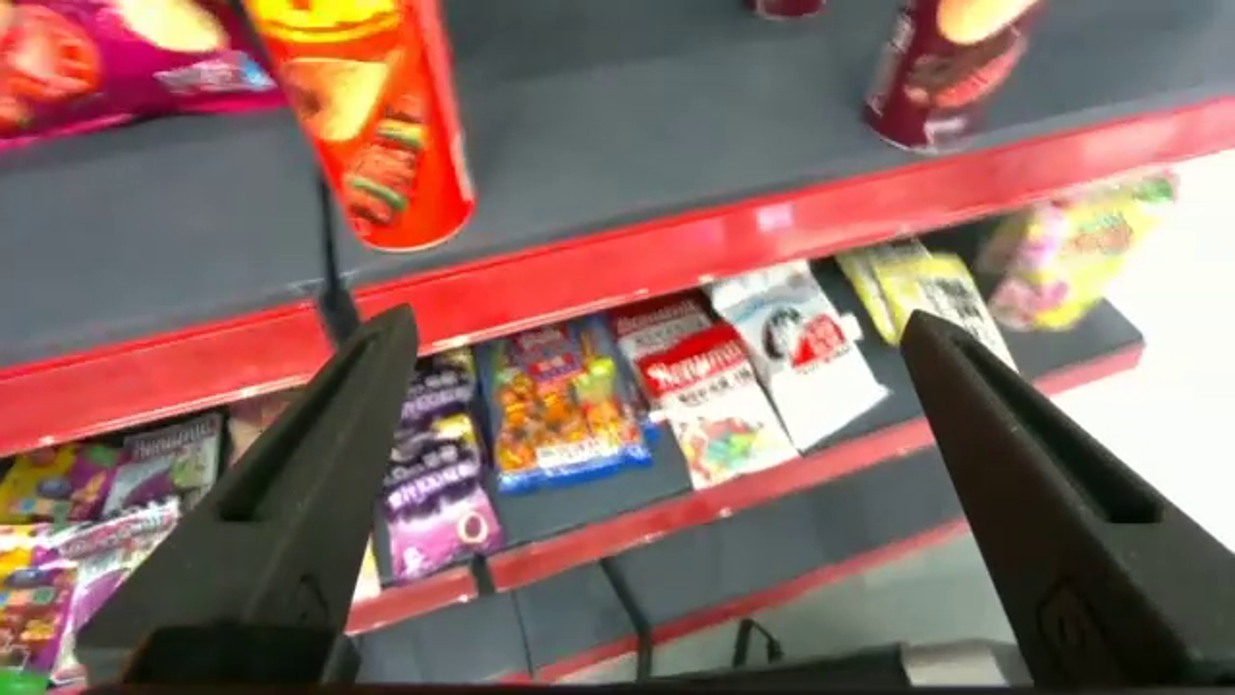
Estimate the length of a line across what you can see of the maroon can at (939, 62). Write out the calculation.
Actual span ≈ 5.9 cm
Endpoints: (886, 44), (1001, 84)
Apparent span = √((1001 − 886)² + (84 − 44)²) = 122 px
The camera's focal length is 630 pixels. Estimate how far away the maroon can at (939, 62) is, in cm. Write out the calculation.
Depth = focal length × actual span ÷ apparent span = 630 × 5.9 ÷ 122 = 30.5 cm
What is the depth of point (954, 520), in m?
1.099
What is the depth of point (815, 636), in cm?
103.9
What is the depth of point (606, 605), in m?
0.994
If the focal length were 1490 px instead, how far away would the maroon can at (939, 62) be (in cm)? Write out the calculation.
Depth = focal length × actual span ÷ apparent span = 1490 × 5.9 ÷ 122 = 72.1 cm
